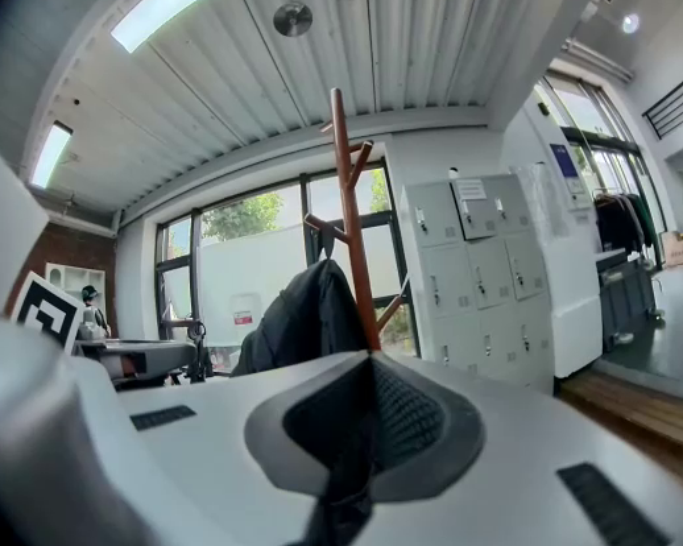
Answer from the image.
what depth is point (393, 185) at
1.72 m

What's the camera depth reading for point (325, 103)?
1.49 m

Which is the closer of the two, point (248, 183) or point (545, 202)?
point (545, 202)

What's the distance from my viewpoint to point (390, 123)?
1.60 m

How far is point (319, 75) from where the picture was taken?
1.19 m

Camera-to-point (509, 87) range?
0.98 m

